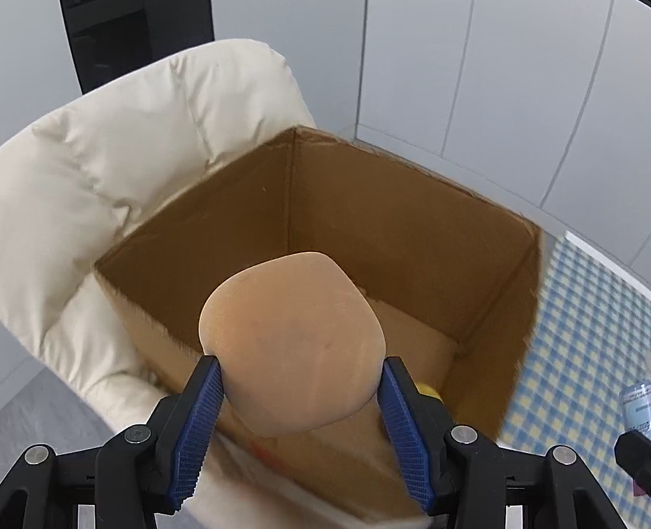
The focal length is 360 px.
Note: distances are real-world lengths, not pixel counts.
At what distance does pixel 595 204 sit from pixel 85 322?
1507 millimetres

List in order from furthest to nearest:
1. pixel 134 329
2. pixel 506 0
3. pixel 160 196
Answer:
pixel 506 0
pixel 160 196
pixel 134 329

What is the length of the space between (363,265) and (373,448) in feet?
0.757

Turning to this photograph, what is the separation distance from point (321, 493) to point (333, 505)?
0.043 metres

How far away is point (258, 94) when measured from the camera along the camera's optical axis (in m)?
0.454

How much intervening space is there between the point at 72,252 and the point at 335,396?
1.018ft

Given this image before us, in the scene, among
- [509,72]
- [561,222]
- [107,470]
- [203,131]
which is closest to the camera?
[107,470]

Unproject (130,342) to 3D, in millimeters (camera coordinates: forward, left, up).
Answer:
(317, 195, -78)

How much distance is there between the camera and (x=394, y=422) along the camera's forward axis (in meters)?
0.100

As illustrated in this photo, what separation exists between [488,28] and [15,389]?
190.7 cm

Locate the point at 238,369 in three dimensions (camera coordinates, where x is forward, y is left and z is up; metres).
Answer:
(0.109, 0.028, -0.033)

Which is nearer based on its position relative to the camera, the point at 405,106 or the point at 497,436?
the point at 497,436

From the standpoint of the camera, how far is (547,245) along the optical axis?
1229mm

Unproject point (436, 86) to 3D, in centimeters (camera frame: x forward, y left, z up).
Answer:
(124.5, -44.3, 69.6)

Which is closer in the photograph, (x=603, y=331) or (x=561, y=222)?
(x=603, y=331)

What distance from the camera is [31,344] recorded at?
9.73 inches

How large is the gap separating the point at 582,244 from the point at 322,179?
1.711 ft

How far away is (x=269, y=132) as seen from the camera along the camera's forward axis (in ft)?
1.563

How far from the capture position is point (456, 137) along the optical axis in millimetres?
1328

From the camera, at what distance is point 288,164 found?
1.368 feet

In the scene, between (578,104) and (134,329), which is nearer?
(134,329)

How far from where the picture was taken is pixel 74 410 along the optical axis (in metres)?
0.725

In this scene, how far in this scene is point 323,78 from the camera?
123.6cm
